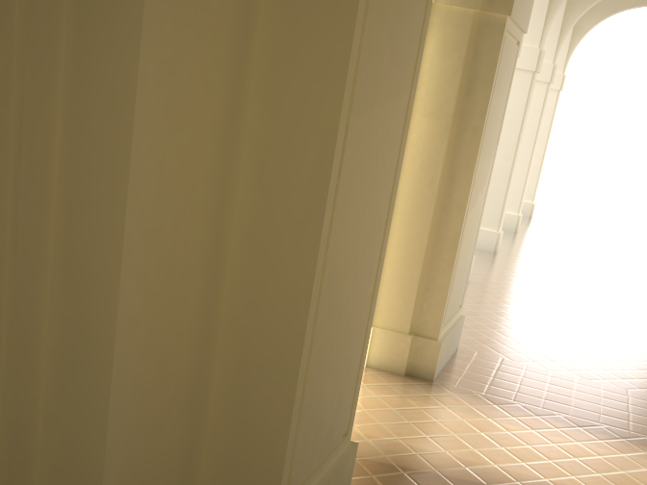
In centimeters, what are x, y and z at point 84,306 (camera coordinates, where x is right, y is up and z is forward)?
(-93, -26, 338)

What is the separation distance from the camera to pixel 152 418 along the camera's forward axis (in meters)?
3.79

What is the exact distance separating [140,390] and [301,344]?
2.92 feet

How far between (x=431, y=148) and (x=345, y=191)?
415cm

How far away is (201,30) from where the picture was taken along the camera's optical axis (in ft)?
11.7

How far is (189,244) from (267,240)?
0.49 metres

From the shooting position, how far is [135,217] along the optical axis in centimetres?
333

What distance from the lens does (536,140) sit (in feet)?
67.4

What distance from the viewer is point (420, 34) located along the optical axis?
506cm

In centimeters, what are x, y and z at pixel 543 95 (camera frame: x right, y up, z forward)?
(520, 343, 2035)

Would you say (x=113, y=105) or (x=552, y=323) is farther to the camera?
(x=552, y=323)

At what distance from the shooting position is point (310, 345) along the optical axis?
4.33 meters

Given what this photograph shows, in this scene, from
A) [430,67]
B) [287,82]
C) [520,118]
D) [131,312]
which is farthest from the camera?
[520,118]

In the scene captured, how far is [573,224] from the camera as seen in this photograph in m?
24.8

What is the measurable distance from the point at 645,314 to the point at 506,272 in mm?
2634

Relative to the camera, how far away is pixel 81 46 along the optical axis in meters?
3.23

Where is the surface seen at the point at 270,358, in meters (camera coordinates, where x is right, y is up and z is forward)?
(-0.27, -0.59, 4.25)

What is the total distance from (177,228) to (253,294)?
2.29 ft

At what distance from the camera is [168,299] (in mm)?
3714

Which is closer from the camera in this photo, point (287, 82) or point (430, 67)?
point (287, 82)

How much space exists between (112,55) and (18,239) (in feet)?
2.43

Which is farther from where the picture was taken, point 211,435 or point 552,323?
point 552,323

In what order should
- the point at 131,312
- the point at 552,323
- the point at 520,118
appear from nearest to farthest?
1. the point at 131,312
2. the point at 552,323
3. the point at 520,118
